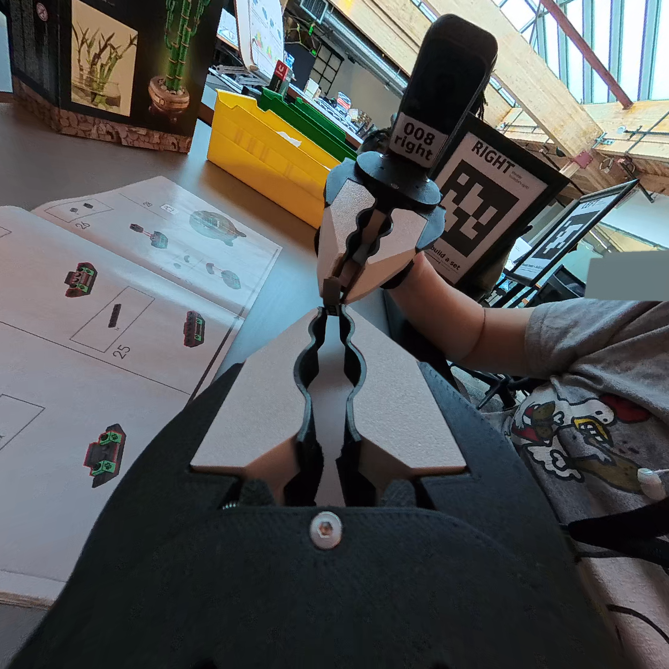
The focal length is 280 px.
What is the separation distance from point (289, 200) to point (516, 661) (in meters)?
0.578

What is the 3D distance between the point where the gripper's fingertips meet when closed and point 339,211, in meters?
0.067

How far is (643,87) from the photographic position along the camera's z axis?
4701 millimetres

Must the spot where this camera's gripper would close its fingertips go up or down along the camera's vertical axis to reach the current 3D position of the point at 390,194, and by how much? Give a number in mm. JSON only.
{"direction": "up", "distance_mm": 89}

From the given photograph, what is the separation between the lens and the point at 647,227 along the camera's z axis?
15.525 ft

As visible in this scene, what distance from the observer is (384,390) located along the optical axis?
0.084 metres

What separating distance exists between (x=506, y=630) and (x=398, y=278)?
0.691ft

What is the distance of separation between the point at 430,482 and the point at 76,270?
252 mm

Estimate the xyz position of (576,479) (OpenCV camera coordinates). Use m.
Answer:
(0.217, 0.130, 0.252)

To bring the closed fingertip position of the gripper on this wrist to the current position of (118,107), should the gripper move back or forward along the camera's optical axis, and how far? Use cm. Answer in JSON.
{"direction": "forward", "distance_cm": 18.2}

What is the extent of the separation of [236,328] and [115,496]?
198 millimetres

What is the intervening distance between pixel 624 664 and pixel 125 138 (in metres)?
0.538

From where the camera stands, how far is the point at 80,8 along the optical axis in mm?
261

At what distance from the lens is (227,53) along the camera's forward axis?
10.894 ft

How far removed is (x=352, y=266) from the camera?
240 millimetres

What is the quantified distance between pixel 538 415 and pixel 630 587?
140 mm

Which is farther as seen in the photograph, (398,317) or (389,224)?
(398,317)

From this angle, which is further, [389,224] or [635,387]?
[635,387]

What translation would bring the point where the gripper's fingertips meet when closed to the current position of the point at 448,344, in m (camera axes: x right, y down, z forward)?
(0.169, 0.029, 0.262)

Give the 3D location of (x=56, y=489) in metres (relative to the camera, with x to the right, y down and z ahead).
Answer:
(-0.122, 0.068, 0.124)

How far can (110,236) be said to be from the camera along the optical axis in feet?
0.794

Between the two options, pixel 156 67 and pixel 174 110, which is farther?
pixel 174 110

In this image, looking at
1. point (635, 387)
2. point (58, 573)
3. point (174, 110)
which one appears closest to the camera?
point (58, 573)

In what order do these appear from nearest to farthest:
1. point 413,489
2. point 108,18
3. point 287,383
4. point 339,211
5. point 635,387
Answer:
1. point 413,489
2. point 287,383
3. point 339,211
4. point 635,387
5. point 108,18

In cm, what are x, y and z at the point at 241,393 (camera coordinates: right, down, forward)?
(-2.8, 1.8, 8.4)

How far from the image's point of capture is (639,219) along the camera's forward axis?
16.068ft

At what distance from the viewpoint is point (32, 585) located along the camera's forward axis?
0.341 ft
